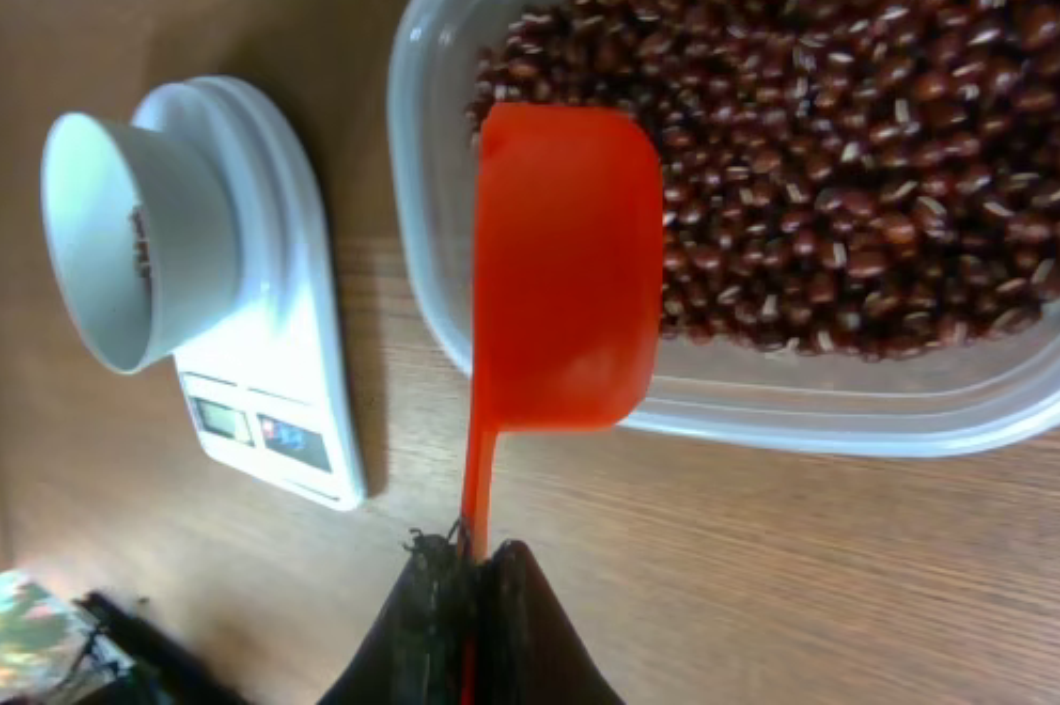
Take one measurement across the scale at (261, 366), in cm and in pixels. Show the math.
Real size ≈ 22.1 cm
Edge pixels: (213, 77), (284, 488)
Size in the image = sqrt((284 - 213)^2 + (488 - 77)^2) = 417 px
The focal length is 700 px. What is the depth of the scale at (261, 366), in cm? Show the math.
Distance from the camera = focal length * real size / size in the image = 700 * 22.1 / 417 = 37.1 cm
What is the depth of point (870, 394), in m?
0.13
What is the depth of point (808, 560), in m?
0.22
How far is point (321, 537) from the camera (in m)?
0.41
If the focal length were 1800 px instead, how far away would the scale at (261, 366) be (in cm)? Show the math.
Distance from the camera = focal length * real size / size in the image = 1800 * 22.1 / 417 = 95.4 cm
